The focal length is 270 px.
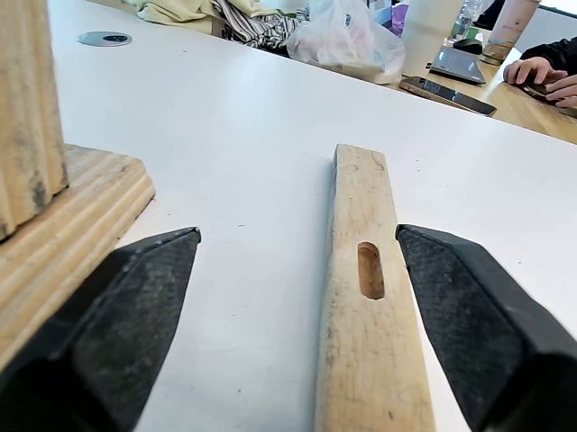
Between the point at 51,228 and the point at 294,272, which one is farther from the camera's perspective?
the point at 294,272

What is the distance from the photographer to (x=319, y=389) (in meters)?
0.09

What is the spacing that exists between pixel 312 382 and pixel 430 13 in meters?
0.56

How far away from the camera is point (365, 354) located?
3.90 inches

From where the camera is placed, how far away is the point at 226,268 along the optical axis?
141 millimetres

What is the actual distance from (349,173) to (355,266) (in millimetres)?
80

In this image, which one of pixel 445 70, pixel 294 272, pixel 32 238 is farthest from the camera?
pixel 445 70

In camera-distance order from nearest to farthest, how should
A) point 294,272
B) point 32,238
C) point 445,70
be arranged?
point 32,238, point 294,272, point 445,70

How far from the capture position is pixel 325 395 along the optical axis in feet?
0.29

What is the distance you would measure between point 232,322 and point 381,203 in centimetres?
10.8

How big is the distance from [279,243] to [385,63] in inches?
16.35

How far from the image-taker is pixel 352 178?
0.18m

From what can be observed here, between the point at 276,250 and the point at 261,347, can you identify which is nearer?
the point at 261,347

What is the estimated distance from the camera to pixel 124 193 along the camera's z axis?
14.1cm

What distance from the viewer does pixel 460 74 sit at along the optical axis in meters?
0.56

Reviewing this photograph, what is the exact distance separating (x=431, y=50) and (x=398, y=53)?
0.08 m

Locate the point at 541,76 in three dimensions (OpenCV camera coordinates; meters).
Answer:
(0.526, -0.319, 0.570)

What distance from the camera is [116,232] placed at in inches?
5.42

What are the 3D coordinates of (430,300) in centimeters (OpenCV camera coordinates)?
(3.9, 2.1, 7.8)

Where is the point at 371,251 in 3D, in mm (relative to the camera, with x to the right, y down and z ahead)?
(40, 13, 141)

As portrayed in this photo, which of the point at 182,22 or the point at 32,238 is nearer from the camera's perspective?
the point at 32,238

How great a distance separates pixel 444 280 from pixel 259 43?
52.0 cm

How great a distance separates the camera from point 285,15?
0.51 metres
